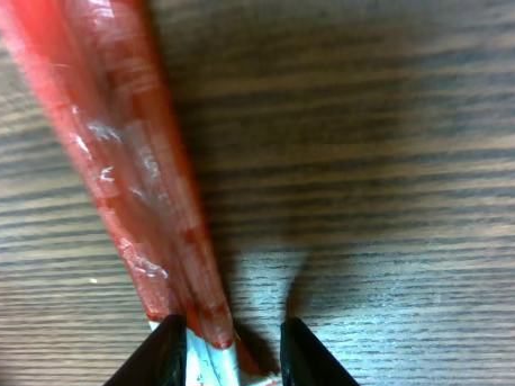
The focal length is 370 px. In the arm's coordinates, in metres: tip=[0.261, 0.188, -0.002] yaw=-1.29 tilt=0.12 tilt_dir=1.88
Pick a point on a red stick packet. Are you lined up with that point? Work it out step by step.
Red stick packet: pixel (79, 43)
Where the gripper would land: (238, 326)
Offset right in the picture ≈ -0.033 m
Offset up in the picture ≈ 0.070 m
Picture right, in the arm's axes = (cos(yaw), sin(yaw)) = (cos(-1.29), sin(-1.29)) = (0.277, -0.961)
Picture up, in the arm's axes = (-sin(yaw), cos(yaw)) = (0.961, 0.277)
Move = offset right * picture right + offset up * picture up = -0.033 * (0.277, -0.961) + 0.070 * (0.961, 0.277) = (0.058, 0.051) m
Target = tip + move = (0.261, 0.188) + (0.058, 0.051) = (0.319, 0.239) m
Distance to move = sqrt(0.058^2 + 0.051^2) = 0.077 m
Lined up (within 0.02 m)? 0.077 >= 0.02, so no
